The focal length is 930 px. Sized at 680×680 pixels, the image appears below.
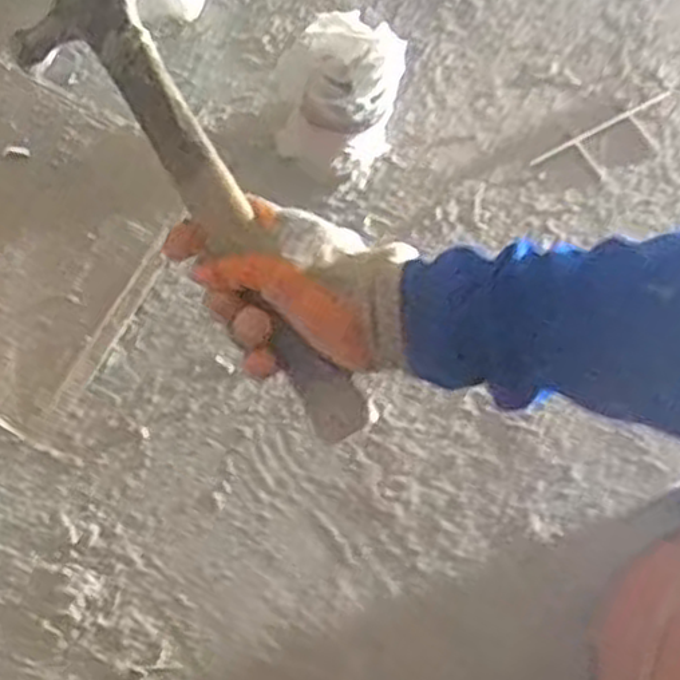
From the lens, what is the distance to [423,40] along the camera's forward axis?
0.808 metres

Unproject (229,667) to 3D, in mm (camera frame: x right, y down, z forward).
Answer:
(-79, 228, 650)

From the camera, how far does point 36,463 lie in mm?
671

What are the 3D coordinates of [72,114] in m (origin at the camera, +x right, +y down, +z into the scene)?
(-0.223, -0.188, 0.746)

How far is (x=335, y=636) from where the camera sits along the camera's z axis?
2.181 ft

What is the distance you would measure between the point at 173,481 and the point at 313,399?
8.01 inches

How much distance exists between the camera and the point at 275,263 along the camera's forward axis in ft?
1.635

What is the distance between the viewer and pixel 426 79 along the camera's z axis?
2.617 feet

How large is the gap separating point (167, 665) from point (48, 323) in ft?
0.879

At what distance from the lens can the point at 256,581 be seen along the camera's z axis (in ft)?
2.196

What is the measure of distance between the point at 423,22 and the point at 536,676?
0.523 meters

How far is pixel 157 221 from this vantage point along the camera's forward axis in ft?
2.399

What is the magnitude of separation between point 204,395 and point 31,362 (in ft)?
0.443

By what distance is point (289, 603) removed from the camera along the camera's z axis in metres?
0.668

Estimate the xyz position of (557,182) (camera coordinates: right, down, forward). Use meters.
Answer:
(0.168, -0.126, 0.784)

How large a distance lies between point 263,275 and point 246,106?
32.7 centimetres

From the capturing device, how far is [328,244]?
0.508 m

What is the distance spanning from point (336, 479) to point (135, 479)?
148mm
